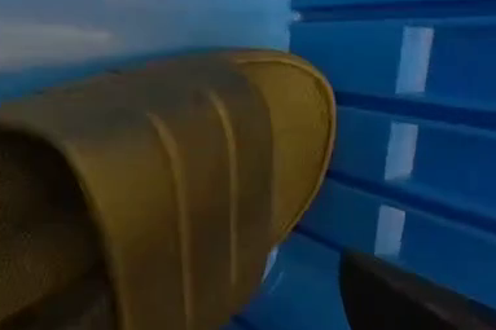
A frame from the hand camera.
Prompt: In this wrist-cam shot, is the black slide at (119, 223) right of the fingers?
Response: No

